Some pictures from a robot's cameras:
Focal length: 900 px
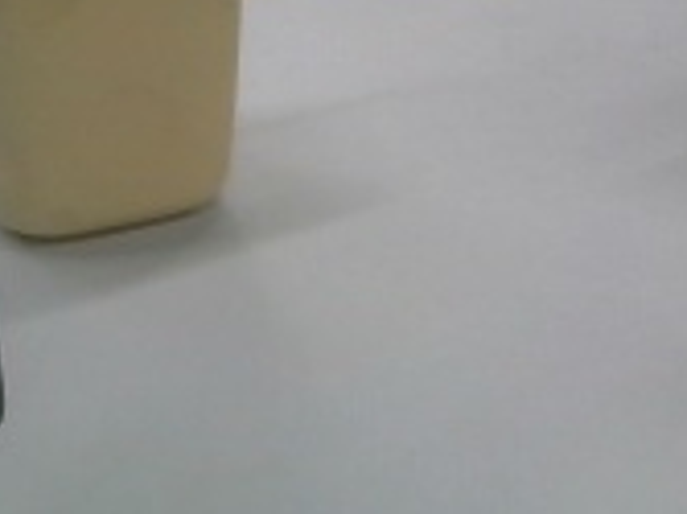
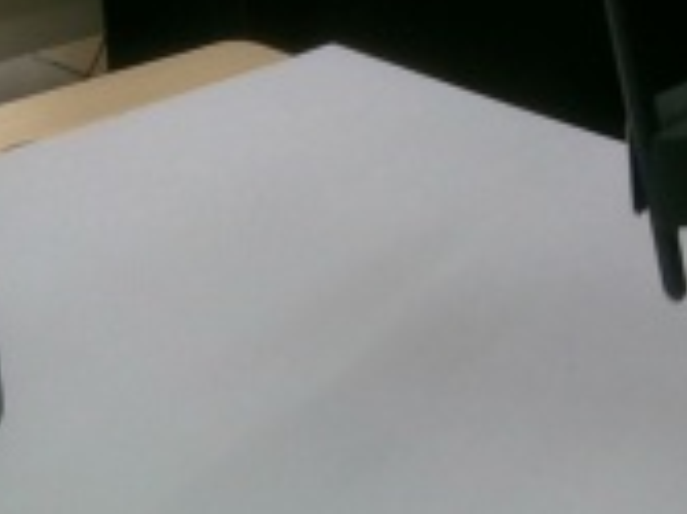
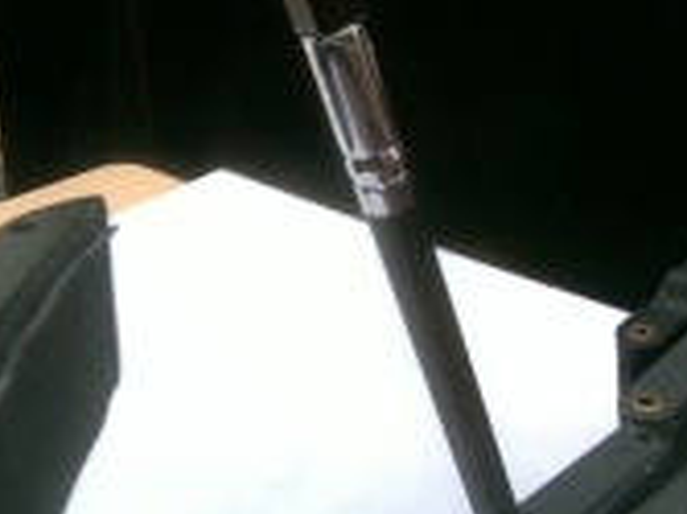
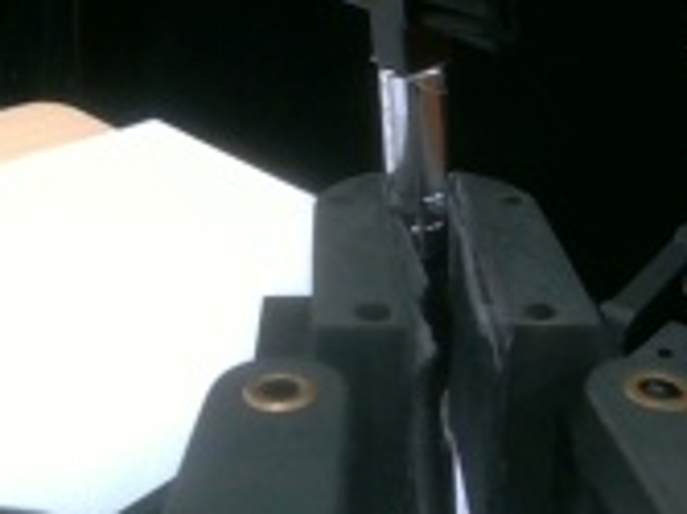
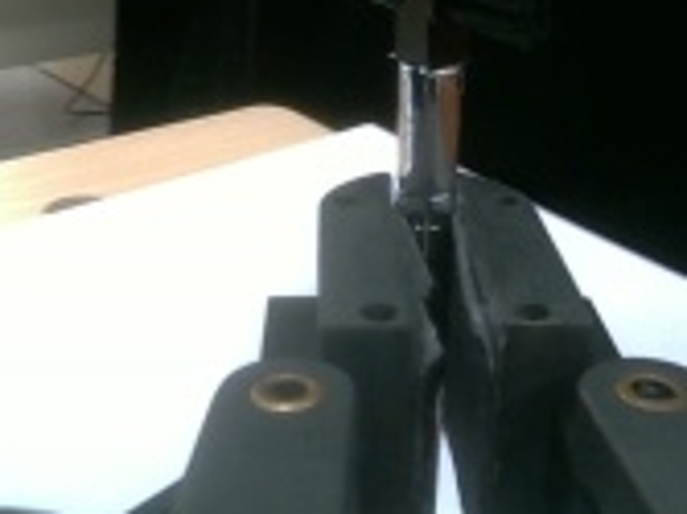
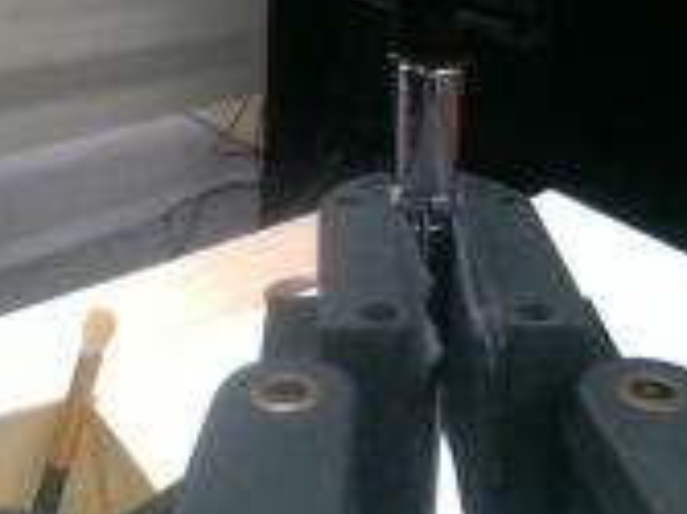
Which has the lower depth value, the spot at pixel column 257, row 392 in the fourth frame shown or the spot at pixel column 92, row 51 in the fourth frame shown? spot at pixel column 257, row 392 in the fourth frame shown
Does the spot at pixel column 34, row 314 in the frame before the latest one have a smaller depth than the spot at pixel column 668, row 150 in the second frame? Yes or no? No.
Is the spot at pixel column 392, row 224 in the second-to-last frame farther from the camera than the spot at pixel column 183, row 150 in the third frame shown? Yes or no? No.
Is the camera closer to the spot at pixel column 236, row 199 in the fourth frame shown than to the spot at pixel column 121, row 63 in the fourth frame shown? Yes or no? Yes.
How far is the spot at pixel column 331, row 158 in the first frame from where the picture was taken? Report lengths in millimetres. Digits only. 357
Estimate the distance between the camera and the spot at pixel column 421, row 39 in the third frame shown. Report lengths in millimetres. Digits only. 1249
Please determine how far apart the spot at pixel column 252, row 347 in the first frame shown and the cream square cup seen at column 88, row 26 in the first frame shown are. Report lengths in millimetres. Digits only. 103
